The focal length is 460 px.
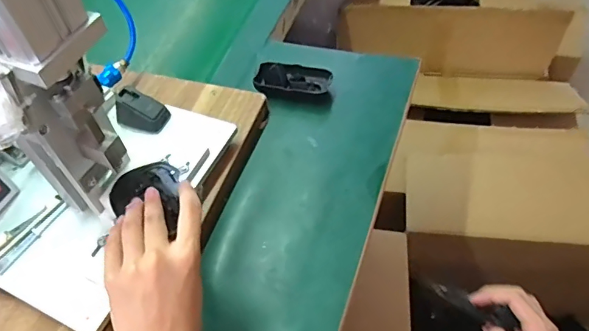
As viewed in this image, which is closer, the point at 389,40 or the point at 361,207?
the point at 361,207

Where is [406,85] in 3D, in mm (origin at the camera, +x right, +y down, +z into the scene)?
(152, -109, 665)

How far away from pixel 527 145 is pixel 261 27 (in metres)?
0.637

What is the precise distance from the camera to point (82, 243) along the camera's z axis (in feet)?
1.616

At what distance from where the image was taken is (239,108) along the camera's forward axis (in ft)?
2.082

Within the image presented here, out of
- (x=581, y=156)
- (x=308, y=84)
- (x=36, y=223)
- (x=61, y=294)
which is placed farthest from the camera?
(x=581, y=156)

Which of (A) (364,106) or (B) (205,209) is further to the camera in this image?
(A) (364,106)

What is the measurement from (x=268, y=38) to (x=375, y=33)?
1.427 ft

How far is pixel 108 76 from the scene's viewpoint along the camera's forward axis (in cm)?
63.0

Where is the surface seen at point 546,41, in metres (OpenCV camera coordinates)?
(0.539, -0.264, 1.077)

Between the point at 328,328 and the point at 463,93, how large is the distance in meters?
0.813

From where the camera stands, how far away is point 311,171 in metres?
0.597

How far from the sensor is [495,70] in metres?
1.141

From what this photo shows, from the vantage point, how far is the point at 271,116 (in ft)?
2.152

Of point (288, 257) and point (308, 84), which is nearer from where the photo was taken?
point (288, 257)

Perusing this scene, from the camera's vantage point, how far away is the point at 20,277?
0.468 meters

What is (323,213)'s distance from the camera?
0.560 m

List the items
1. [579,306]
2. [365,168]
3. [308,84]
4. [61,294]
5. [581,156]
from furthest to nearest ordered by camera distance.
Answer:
[579,306] > [581,156] > [308,84] > [365,168] > [61,294]

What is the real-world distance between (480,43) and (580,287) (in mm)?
595

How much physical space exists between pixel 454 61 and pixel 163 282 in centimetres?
99.6

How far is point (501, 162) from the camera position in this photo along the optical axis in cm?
107.8

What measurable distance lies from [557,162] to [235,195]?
796 mm

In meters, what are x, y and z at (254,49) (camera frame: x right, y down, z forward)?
(-0.068, -0.187, 0.759)
